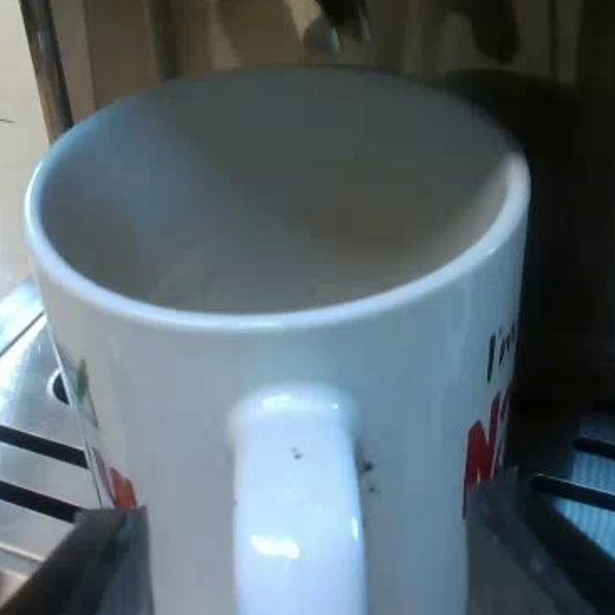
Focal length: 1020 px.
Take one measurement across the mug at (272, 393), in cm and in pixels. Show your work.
Real size: about 7.4 cm
Edges: (68, 393), (508, 393)
Size in pixels = 508 - 68 = 440 px
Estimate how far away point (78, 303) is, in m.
0.149
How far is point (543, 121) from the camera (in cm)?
23.6
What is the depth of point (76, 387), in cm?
16.7
